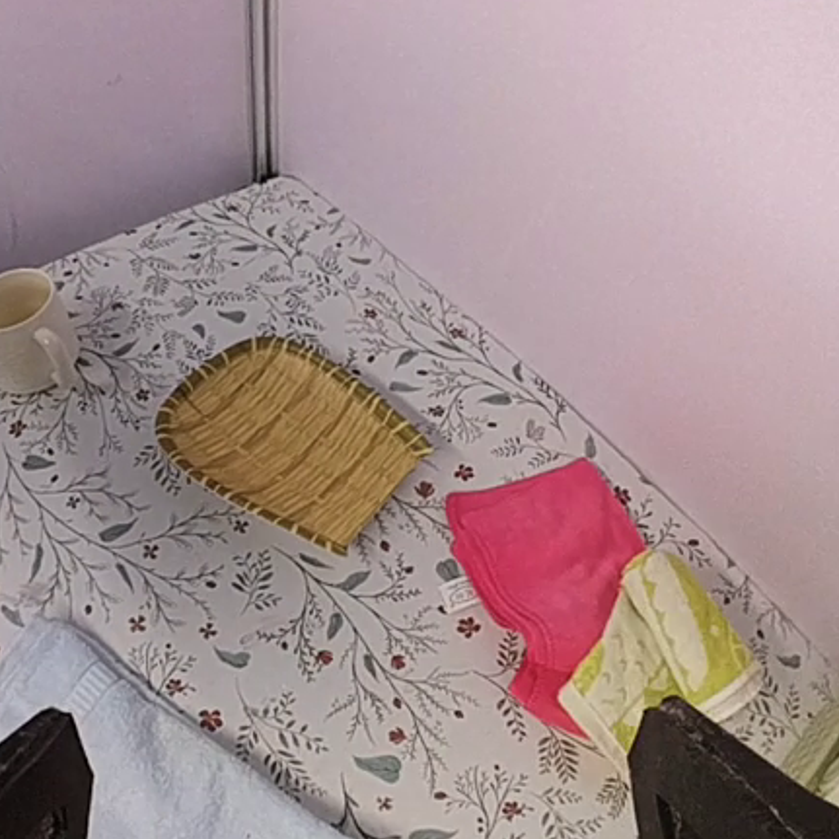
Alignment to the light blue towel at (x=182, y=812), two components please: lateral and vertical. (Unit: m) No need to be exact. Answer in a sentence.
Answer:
To aim the arm at the light blue towel at (x=182, y=812), jog it 0.11 m left and 0.31 m down.
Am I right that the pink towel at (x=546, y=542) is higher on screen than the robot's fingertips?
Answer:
Yes.
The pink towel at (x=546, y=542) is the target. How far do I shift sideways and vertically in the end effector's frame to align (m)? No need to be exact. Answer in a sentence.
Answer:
The sideways and vertical offset from the gripper's axis to the pink towel at (x=546, y=542) is 0.15 m right and 0.22 m down.
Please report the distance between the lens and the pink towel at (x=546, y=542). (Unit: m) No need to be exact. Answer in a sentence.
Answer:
Measured from the camera, the pink towel at (x=546, y=542) is 0.50 m away.
